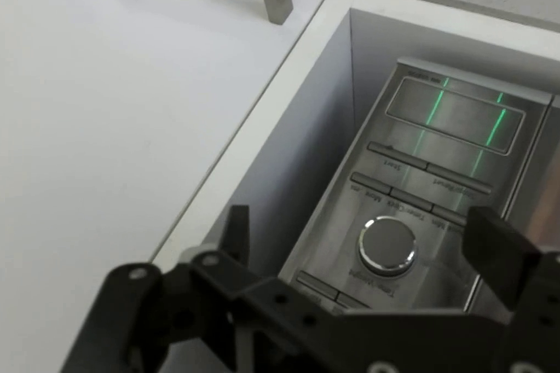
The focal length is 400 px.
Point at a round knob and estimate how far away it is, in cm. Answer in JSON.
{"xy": [387, 249], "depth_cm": 19.2}
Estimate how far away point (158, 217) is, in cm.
22.6
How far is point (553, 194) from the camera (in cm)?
20.2
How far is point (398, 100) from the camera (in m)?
0.241
